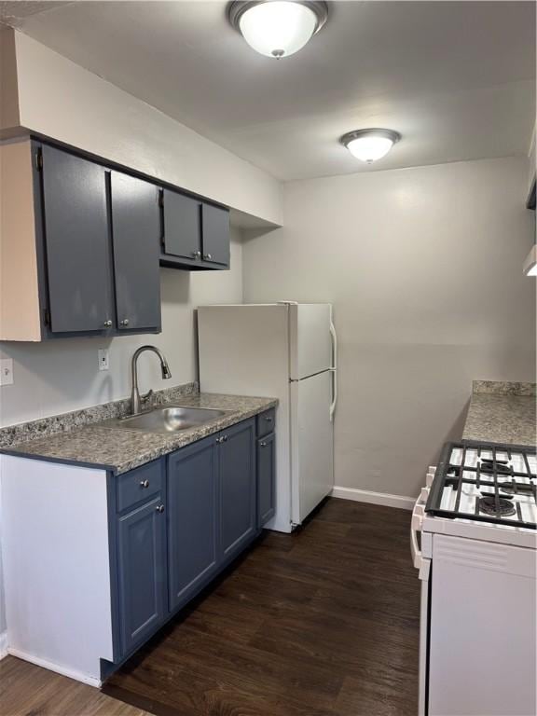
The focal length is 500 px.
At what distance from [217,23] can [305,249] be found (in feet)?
7.29

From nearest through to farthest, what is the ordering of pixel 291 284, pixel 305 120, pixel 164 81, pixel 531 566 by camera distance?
pixel 531 566, pixel 164 81, pixel 305 120, pixel 291 284

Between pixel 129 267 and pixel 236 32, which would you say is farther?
pixel 129 267

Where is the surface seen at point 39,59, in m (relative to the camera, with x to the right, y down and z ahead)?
(-0.85, -1.10, 1.84)

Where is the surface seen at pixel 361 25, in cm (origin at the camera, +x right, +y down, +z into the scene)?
(32, -115, 172)

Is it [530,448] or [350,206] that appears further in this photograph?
[350,206]

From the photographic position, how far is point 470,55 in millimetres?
1931

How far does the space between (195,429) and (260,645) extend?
102 cm

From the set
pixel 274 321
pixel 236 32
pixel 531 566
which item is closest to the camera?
pixel 531 566

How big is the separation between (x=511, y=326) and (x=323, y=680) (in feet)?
7.96

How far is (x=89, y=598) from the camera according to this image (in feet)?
6.42

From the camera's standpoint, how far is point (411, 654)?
2.17 meters

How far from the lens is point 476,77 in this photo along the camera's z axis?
6.95 feet

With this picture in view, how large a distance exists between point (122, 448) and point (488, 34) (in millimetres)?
2104

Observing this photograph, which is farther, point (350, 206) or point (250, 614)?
point (350, 206)

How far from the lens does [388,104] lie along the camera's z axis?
94.6 inches

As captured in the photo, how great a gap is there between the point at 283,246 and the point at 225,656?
9.27 feet

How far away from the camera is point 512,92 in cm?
228

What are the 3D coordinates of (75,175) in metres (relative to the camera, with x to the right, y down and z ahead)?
(-0.79, -0.74, 2.04)

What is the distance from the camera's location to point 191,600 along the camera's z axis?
8.43ft

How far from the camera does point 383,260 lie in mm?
3627

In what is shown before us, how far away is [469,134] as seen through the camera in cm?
282

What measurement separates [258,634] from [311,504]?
1.27 metres
